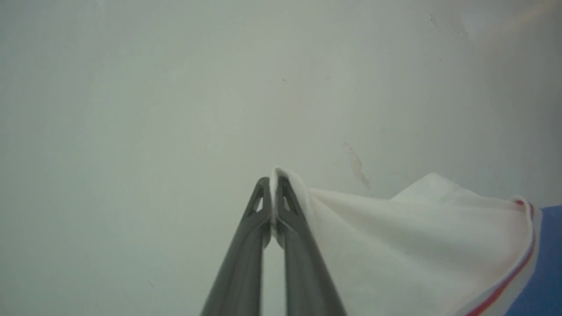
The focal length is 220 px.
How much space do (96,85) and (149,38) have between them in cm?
11.0

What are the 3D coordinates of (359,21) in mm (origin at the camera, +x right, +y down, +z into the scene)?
(169, -276, 451)

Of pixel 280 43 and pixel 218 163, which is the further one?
pixel 280 43

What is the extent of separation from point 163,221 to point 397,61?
0.504 meters

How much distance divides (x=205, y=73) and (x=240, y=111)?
0.082 meters

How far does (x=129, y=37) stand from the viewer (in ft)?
1.132

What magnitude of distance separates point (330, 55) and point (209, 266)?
41.6cm

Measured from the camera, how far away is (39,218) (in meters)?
0.306

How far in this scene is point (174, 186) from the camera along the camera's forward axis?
0.999ft

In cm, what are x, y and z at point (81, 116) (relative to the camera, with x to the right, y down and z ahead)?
(-29.0, -5.2, 31.0)

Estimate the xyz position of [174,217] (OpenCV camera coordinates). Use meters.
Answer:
(-0.144, 0.090, 0.298)

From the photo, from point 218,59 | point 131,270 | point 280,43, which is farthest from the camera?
point 280,43

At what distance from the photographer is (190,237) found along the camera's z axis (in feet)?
0.976

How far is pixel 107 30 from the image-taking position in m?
0.343

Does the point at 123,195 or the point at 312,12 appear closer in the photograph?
the point at 123,195

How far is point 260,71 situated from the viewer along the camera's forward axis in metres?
0.362

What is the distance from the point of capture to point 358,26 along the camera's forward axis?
44.9 cm

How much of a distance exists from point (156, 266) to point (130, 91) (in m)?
0.254

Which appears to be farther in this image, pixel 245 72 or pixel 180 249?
pixel 245 72

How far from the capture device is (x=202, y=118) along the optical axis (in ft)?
1.068

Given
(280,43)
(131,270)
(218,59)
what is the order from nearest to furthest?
1. (131,270)
2. (218,59)
3. (280,43)

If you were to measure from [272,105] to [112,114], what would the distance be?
9.39 inches

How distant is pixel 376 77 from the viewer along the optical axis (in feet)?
1.348
